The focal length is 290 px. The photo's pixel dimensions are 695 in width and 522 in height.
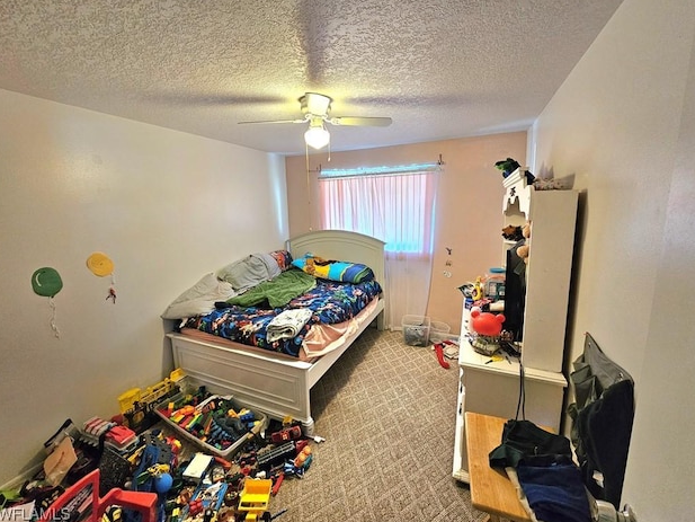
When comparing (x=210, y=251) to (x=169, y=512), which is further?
(x=210, y=251)

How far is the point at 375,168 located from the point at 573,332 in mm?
2651

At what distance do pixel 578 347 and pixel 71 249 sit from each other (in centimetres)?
300

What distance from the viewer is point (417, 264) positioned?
354 centimetres

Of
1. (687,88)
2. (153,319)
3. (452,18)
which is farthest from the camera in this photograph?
(153,319)

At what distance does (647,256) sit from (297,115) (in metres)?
2.11

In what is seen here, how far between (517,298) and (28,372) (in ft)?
9.86

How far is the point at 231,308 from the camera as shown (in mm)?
2629

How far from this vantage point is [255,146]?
10.9 feet

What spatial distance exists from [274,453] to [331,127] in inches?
99.9

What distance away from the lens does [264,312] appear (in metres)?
2.52

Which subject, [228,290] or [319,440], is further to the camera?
[228,290]

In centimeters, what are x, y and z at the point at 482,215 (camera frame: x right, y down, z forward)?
(146, -49, 316)

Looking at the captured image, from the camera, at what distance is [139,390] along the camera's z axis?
2.24 metres

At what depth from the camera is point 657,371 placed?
546 millimetres

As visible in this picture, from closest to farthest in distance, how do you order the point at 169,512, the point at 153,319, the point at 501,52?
the point at 501,52 < the point at 169,512 < the point at 153,319

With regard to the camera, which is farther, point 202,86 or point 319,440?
point 319,440

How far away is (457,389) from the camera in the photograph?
8.38ft

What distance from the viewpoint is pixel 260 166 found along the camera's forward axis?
11.9 feet

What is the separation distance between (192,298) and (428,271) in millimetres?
2534

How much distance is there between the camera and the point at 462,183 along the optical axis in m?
3.19

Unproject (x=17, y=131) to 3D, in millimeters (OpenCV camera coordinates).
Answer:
(-1863, -733, 1622)

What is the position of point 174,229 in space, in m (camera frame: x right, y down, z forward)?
(-1.55, -0.28, 2.59)
